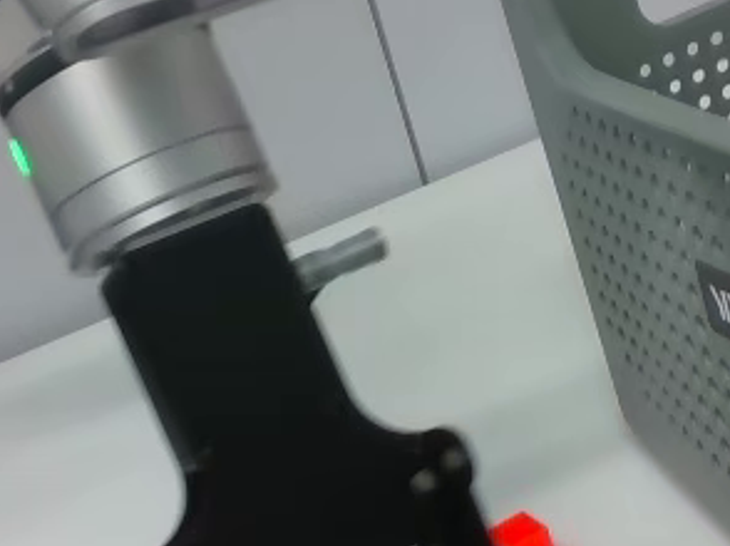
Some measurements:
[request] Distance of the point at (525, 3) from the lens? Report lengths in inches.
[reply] approx. 17.7 in
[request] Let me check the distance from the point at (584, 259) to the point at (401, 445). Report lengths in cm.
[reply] approx. 14.9 cm
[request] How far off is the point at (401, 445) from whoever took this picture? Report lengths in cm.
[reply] approx. 39.5 cm
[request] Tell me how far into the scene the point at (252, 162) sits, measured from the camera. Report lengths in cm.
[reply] approx. 39.1 cm
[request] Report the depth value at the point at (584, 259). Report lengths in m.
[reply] approx. 0.519 m
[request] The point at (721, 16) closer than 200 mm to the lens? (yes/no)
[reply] no
